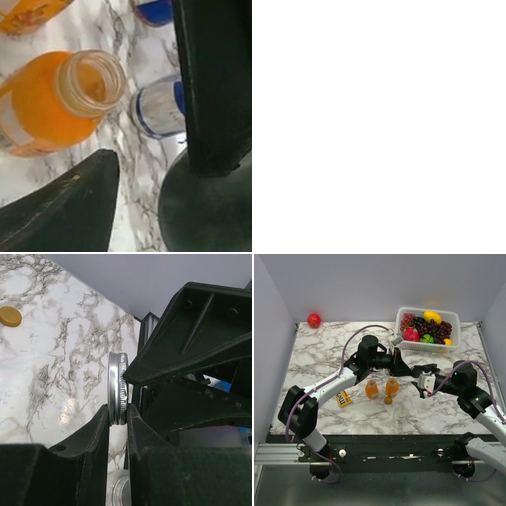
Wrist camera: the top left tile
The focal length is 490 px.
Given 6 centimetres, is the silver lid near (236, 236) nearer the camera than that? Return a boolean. false
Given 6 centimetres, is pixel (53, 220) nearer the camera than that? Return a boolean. false
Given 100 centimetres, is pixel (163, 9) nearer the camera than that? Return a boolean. true
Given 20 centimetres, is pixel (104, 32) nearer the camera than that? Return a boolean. false
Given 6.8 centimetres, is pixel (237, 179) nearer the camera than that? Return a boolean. false
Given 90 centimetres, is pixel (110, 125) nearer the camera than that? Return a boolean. true
